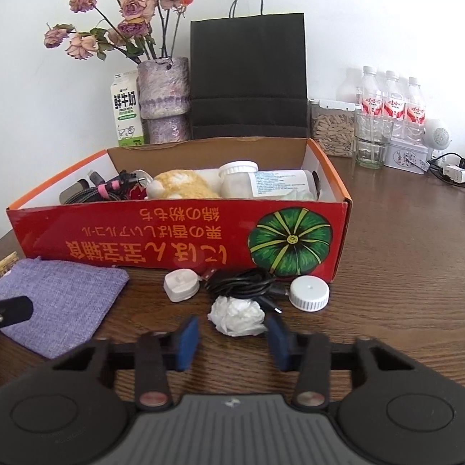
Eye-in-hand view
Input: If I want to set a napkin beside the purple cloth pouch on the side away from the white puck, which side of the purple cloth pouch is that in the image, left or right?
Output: Left.
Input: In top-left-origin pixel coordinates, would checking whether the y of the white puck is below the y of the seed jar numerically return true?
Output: No.
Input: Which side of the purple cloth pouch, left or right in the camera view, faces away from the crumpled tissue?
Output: Left.
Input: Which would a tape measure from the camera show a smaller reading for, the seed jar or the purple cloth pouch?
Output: The purple cloth pouch.
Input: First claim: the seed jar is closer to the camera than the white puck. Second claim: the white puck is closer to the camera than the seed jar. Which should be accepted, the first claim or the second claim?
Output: The second claim.
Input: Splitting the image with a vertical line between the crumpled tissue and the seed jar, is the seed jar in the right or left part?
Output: Right.
